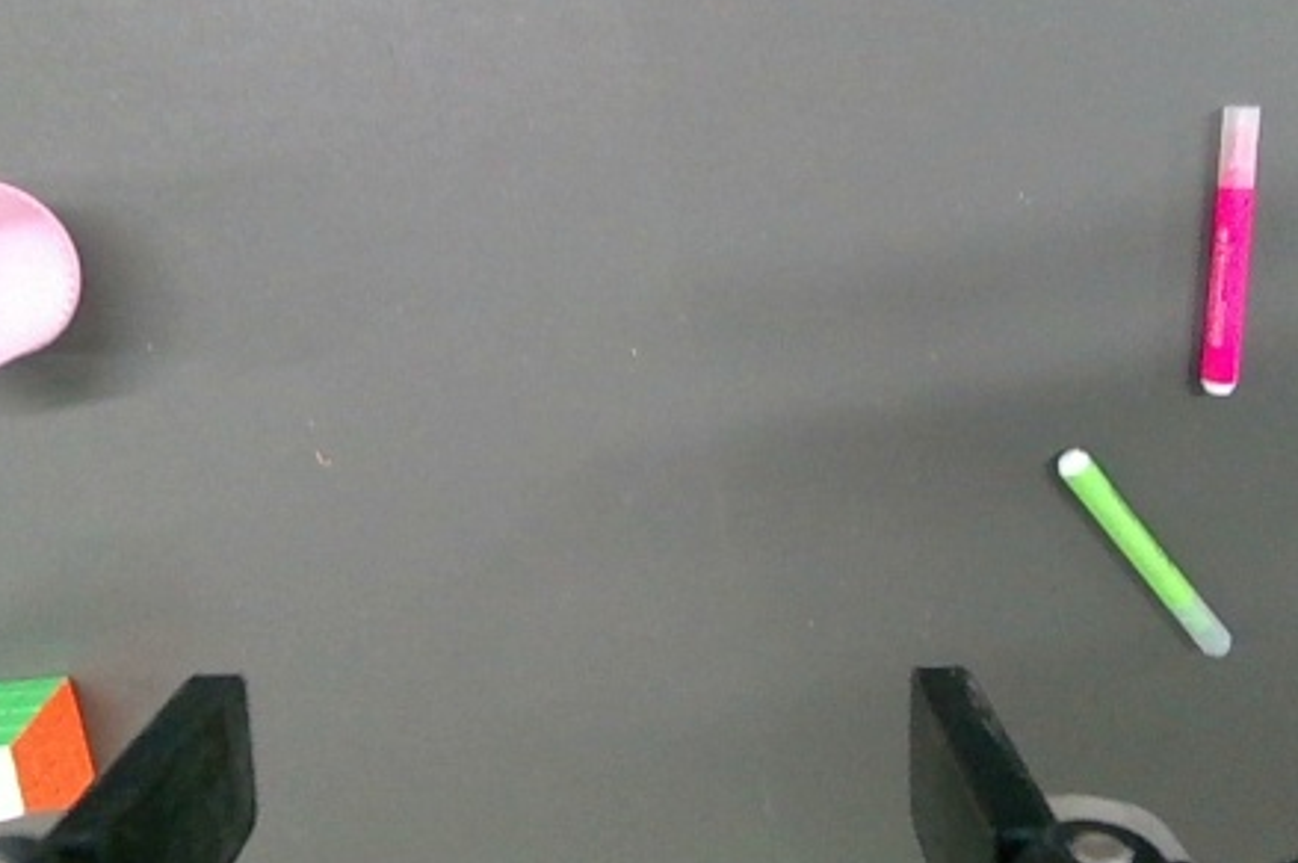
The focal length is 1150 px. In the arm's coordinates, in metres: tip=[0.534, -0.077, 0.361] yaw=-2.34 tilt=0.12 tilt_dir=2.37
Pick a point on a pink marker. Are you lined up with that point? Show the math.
Pink marker: pixel (1234, 205)
Going straight down, the gripper lands at: (634, 283)
Error right in the picture: about 0.267 m
Error up in the picture: about 0.032 m
Picture right, in the arm's axes = (cos(yaw), sin(yaw)) = (cos(-2.34), sin(-2.34)) = (-0.696, -0.718)
Picture up, in the arm's axes = (-sin(yaw), cos(yaw)) = (0.718, -0.696)
Move = error right * picture right + error up * picture up = 0.267 * (-0.696, -0.718) + 0.032 * (0.718, -0.696) = (-0.163, -0.214) m
Goal = tip + move = (0.534, -0.077) + (-0.163, -0.214) = (0.371, -0.291) m
Distance to move = sqrt((-0.163)^2 + (-0.214)^2) = 0.269 m
Lined up (within 0.02 m)? 0.269 >= 0.02, so no
